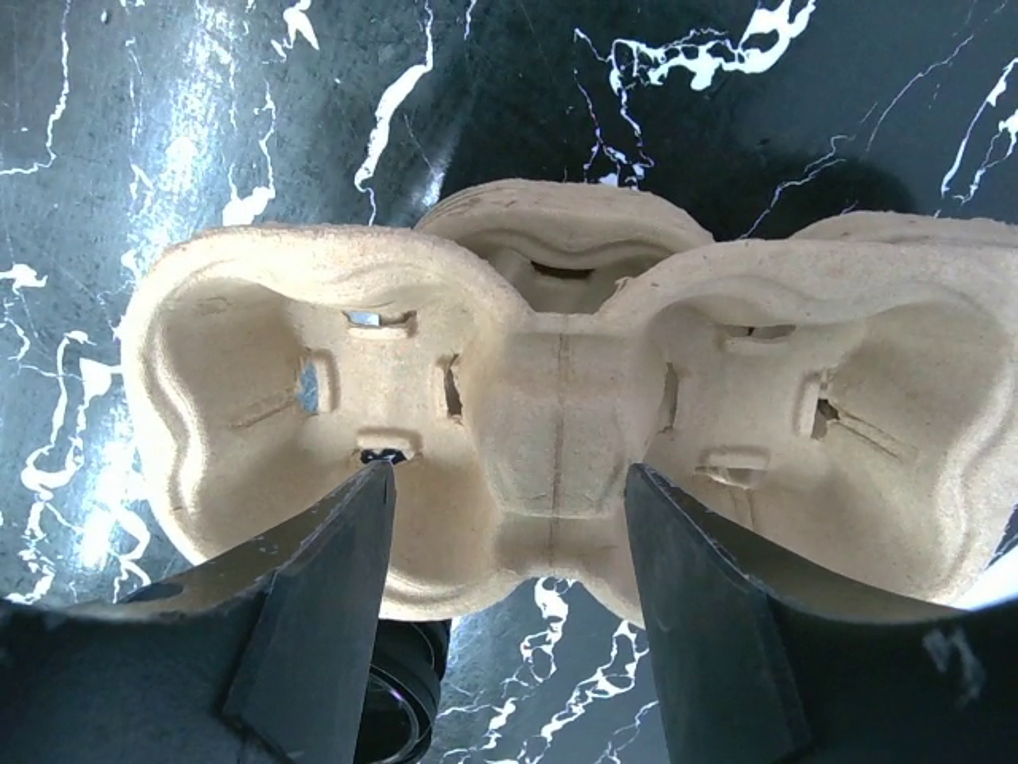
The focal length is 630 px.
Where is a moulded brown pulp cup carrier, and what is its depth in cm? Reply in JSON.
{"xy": [549, 338], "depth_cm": 13.4}
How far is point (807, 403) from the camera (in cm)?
18.3
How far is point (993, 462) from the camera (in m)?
0.146
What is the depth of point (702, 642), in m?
0.087
